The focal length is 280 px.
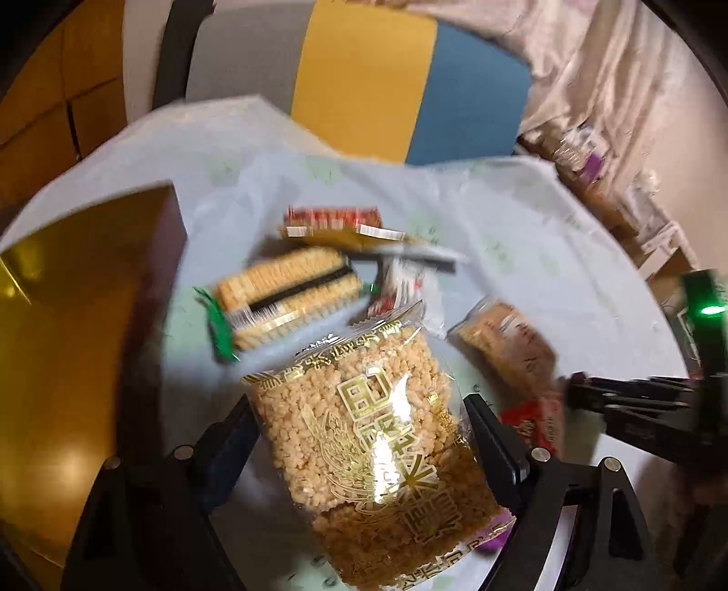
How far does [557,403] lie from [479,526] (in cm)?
12.2

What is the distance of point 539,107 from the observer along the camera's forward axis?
2.434ft

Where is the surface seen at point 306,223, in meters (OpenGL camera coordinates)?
(-0.039, 0.066, -0.189)

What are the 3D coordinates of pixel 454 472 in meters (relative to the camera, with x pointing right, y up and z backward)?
(0.035, -0.058, -0.089)

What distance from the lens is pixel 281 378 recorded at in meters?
0.096

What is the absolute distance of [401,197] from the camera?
0.288 meters

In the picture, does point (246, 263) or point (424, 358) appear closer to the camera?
point (424, 358)

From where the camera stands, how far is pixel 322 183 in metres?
0.275

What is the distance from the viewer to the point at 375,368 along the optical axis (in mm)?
103

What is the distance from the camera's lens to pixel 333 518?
0.256 feet

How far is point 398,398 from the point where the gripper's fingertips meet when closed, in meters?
0.035

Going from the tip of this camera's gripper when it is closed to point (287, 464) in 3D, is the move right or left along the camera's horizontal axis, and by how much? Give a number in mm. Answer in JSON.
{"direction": "left", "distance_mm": 25}

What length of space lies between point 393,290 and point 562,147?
1.151 metres

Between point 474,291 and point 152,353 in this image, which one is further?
point 474,291

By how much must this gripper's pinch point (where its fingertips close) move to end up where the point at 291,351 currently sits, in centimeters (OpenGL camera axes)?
(-4.2, 1.4, -3.4)

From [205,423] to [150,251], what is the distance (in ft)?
0.337

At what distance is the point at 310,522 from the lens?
0.078 meters

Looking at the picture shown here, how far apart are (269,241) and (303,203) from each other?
6.1 centimetres

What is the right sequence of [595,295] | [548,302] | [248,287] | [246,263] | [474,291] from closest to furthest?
[248,287], [246,263], [474,291], [548,302], [595,295]

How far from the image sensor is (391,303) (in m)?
0.181

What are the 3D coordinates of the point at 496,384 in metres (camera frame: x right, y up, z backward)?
(0.097, -0.049, -0.181)

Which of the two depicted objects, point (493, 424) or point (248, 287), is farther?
point (248, 287)

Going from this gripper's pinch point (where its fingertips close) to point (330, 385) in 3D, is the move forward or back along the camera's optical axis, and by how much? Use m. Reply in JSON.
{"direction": "back", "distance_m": 0.033}

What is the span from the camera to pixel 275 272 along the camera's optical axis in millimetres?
170

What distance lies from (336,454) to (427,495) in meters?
0.037

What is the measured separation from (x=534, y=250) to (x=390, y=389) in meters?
0.324

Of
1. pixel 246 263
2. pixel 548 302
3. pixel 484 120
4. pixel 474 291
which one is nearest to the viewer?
pixel 246 263
